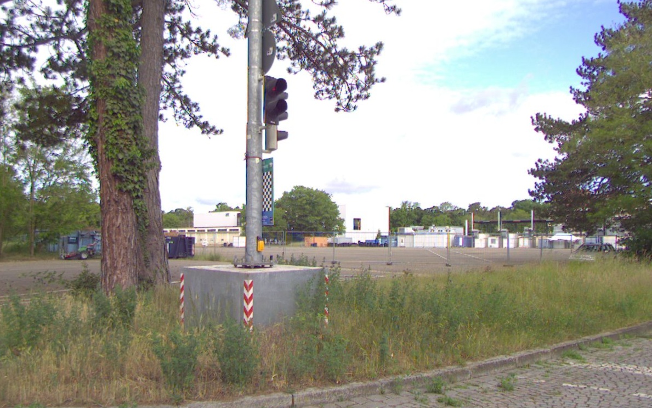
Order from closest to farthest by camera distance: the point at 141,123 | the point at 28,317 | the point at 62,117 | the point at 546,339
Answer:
the point at 28,317 → the point at 546,339 → the point at 141,123 → the point at 62,117

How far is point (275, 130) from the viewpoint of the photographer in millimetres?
7253

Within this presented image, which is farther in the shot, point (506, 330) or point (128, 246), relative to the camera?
point (128, 246)

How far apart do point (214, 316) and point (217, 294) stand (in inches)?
10.6

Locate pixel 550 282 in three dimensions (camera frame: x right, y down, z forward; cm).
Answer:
(560, 192, 1440)

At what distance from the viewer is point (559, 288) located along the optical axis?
1333 cm

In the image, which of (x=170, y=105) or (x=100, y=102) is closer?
(x=100, y=102)

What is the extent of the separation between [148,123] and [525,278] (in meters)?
10.2

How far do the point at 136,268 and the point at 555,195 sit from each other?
115 feet

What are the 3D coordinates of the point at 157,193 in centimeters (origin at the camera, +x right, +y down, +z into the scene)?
(-340, -22, 1052)

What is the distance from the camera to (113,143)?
8637mm

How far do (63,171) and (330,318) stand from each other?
30.0 metres

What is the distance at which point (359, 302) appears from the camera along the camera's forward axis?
8.45 metres

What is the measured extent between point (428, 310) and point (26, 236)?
27901mm

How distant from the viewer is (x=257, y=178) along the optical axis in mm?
7108

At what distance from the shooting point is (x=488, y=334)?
7.72 metres

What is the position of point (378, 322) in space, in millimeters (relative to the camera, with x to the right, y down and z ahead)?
(682, 1530, 7342)

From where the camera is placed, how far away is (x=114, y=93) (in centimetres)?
856

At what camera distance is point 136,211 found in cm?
905

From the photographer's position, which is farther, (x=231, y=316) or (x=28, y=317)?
(x=231, y=316)

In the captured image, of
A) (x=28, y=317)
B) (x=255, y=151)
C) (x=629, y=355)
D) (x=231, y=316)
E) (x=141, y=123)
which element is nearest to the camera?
(x=28, y=317)

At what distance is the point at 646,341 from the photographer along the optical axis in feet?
30.0

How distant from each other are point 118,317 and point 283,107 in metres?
3.32
